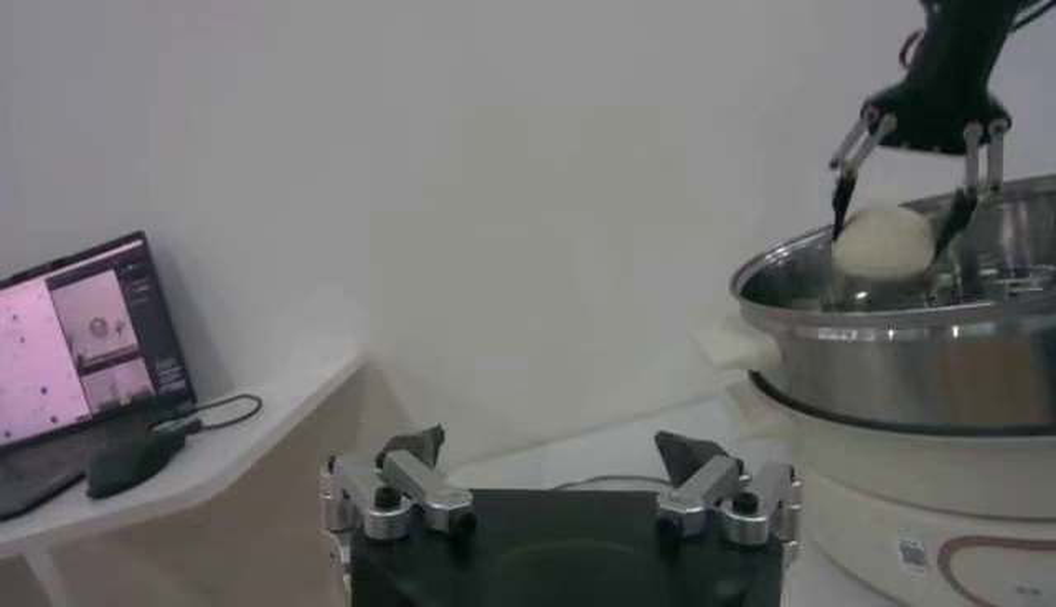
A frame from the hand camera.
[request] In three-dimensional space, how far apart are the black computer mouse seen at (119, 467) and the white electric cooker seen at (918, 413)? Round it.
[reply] 63 cm
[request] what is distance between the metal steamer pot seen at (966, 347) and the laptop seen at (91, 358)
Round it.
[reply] 99 cm
